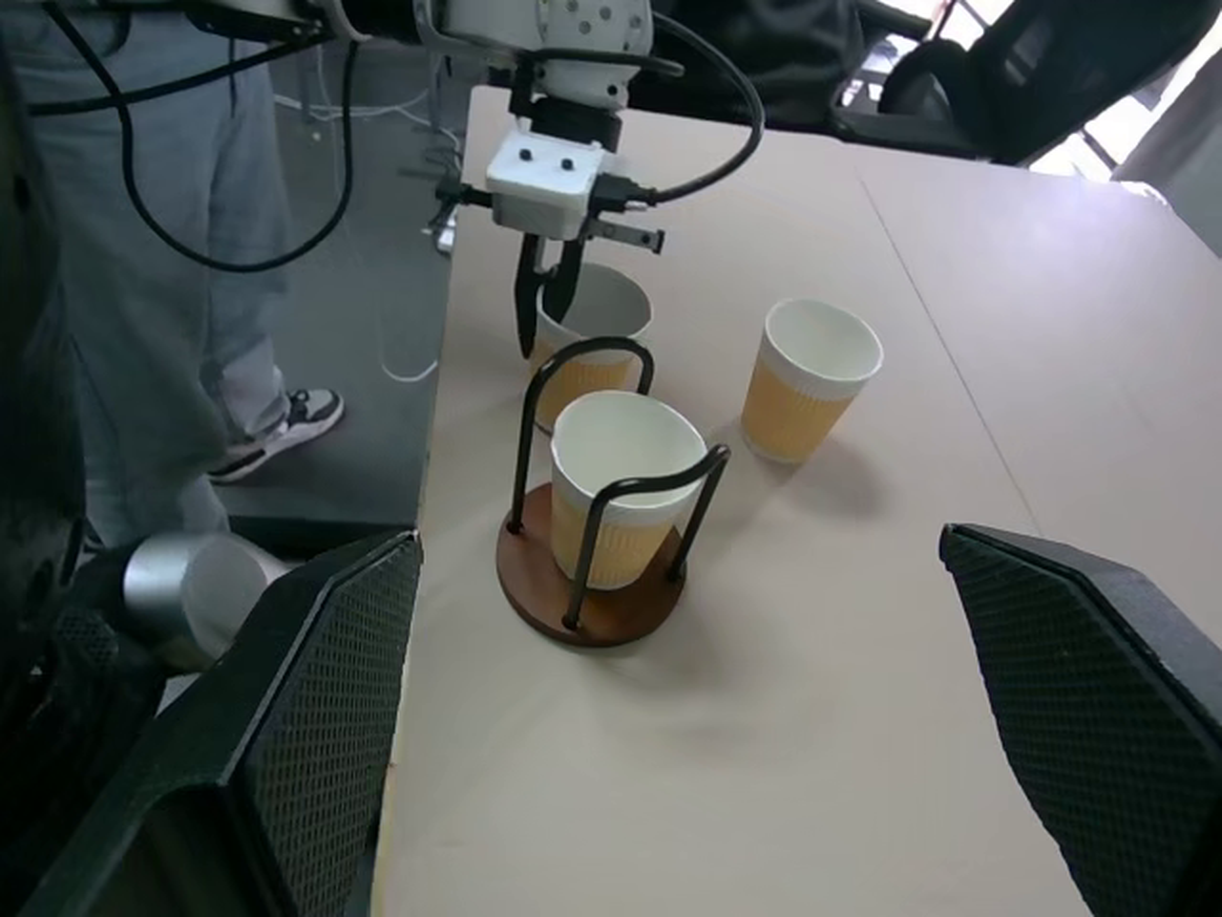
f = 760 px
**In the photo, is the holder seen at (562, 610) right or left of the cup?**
Left.

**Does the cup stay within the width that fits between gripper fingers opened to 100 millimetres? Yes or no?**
Yes.

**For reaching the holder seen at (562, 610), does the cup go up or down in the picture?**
Down.

